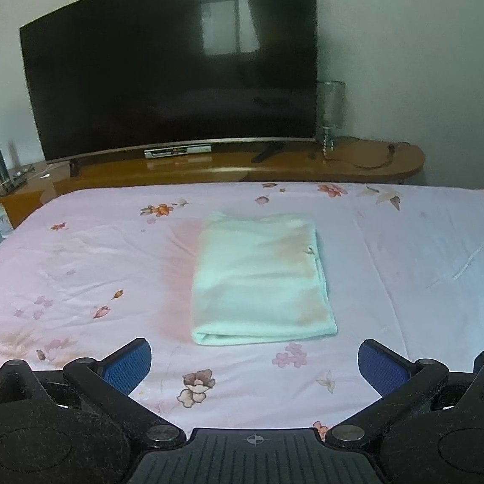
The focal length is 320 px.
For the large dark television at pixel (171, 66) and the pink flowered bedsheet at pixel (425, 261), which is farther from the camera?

the large dark television

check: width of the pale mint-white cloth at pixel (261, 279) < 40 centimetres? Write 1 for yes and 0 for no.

1

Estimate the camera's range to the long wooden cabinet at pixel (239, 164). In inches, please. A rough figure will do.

41 inches

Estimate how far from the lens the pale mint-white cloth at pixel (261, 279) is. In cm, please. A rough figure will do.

43 centimetres

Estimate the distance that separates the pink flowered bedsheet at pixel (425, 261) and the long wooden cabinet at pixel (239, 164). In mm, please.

748 millimetres

